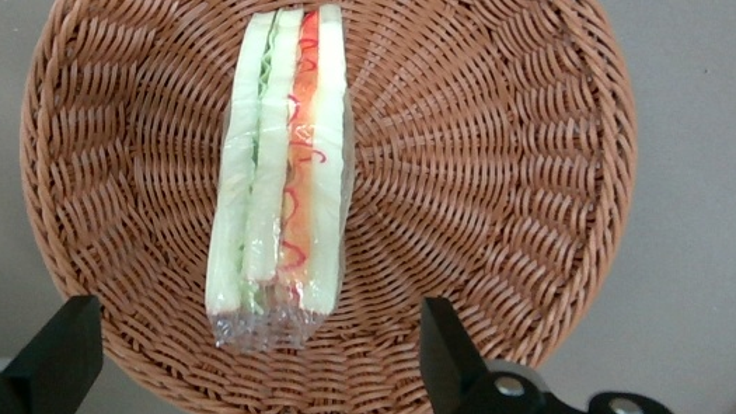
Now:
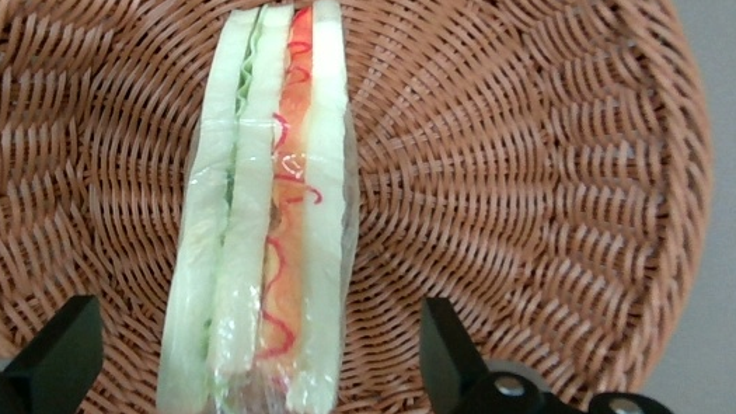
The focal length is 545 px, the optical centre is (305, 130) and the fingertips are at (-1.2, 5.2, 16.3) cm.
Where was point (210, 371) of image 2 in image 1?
[245, 278]
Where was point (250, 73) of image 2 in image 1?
[269, 64]
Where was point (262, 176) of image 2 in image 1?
[280, 141]
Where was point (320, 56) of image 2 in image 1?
[324, 50]
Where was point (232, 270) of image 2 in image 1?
[259, 206]
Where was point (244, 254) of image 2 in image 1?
[268, 196]
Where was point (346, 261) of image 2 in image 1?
[345, 204]
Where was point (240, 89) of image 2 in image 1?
[262, 76]
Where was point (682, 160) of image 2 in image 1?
[612, 133]
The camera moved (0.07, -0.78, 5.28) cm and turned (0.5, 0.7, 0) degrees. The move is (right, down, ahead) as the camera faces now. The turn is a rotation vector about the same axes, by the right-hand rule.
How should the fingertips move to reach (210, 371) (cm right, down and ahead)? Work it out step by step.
In image 1: (245, 278)
Lens distortion: small
Without the rotation = (245, 278) rotated by (-0.5, -0.7, 0) degrees = (238, 283)
Parallax in y = 283 - 371 = -88 px
Pixels from centre = 283 - 130 = 153 px
Depth = (focal length × move down - pixels from centre × move ahead) / parallax = (545 × (-0.78) - 153 × 5.28) / (-88) = (-425.1 - 807.84) / (-88) = -1232.94 / (-88) = 14.0 cm
Right of the camera = (x - centre x) × depth / focal length = (210 - 305) × 14.0 / 545 = -2.4 cm
Down from the camera = (y - centre y) × depth / focal length = (371 - 130) × 14.0 / 545 = 6.2 cm
Offset = (right, down, depth) - fingertips = (-2.4, 6.2, 14.0) - (-1.2, 5.2, 16.3) = (-1.2, 1.0, -2.3) cm
If I closed now, would that point be between the fingertips? yes
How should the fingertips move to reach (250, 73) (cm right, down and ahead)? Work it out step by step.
In image 1: (269, 64)
Lens distortion: small, but there's too little parallax to triangulate reliably
Depth ≈ 19.3 cm
Right of the camera = (x - centre x) × depth / focal length = (250 - 305) × 19.3 / 545 = -1.9 cm
Down from the camera = (y - centre y) × depth / focal length = (73 - 130) × 19.3 / 545 = -2.0 cm
Offset = (right, down, depth) - fingertips = (-1.9, -2.0, 19.3) - (-1.2, 5.2, 16.3) = (-0.7, -7.2, 3.0) cm
If I closed now, would that point be between the fingertips? no
